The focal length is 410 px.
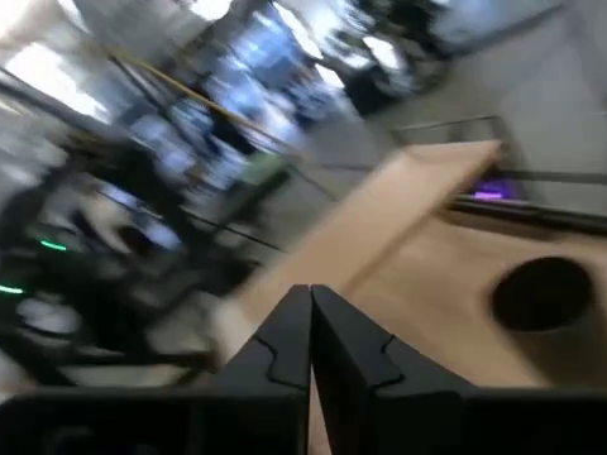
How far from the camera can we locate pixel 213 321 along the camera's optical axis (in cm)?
58.2

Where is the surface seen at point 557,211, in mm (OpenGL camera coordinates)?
(323, 20, -544)

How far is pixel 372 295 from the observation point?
0.672 m

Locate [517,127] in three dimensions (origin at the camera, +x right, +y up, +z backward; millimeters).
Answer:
(1432, 674, -2836)

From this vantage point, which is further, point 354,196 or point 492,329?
point 354,196

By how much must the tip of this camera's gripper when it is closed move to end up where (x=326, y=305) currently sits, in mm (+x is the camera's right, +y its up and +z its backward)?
(3, 2, 19)

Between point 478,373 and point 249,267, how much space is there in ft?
1.610

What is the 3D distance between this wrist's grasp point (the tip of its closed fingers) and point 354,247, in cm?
39.7

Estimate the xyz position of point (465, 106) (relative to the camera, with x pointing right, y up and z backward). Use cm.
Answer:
(129.7, 96.9, -337.0)

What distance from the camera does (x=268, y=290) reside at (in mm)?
555

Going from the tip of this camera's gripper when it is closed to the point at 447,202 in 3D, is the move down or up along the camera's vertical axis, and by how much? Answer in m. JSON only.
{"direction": "up", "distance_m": 0.047}

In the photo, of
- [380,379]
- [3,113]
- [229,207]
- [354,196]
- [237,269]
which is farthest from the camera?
[3,113]

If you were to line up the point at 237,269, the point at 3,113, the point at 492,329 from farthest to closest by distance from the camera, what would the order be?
the point at 3,113 → the point at 237,269 → the point at 492,329

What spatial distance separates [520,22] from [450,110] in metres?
1.067

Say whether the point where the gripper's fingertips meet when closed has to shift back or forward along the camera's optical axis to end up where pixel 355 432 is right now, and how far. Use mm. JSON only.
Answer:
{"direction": "back", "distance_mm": 42}

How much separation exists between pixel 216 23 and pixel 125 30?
842 millimetres

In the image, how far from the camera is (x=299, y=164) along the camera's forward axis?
4.424 feet

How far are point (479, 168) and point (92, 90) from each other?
142.29 inches

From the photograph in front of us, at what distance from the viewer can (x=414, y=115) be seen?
3.727 m

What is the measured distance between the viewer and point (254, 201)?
49.82 inches

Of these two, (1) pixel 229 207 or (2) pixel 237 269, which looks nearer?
(2) pixel 237 269

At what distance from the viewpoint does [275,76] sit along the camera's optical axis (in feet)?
13.206

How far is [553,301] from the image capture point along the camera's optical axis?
337mm

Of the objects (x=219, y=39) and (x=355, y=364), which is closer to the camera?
(x=355, y=364)

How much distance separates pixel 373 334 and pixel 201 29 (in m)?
4.283

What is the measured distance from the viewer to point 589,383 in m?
0.325

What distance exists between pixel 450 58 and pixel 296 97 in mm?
1517
